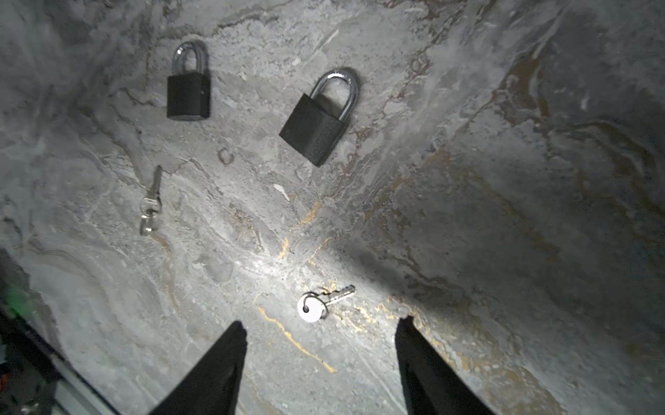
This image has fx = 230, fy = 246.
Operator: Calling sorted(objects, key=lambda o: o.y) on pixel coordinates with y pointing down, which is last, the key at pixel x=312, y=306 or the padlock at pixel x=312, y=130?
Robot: The key.
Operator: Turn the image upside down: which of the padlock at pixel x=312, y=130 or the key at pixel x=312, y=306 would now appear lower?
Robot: The padlock.
